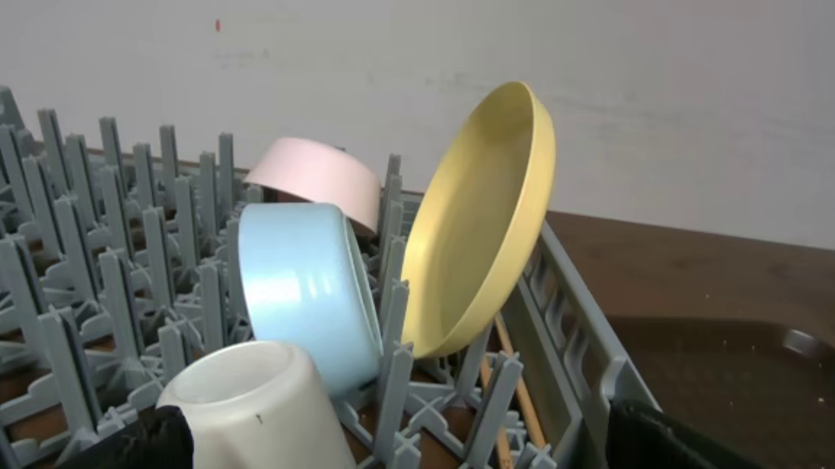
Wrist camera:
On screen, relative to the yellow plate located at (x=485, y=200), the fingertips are lower.
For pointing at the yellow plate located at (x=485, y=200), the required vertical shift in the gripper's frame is down.
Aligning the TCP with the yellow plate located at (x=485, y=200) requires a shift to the right.
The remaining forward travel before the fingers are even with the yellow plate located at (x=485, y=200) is 22.6 cm.
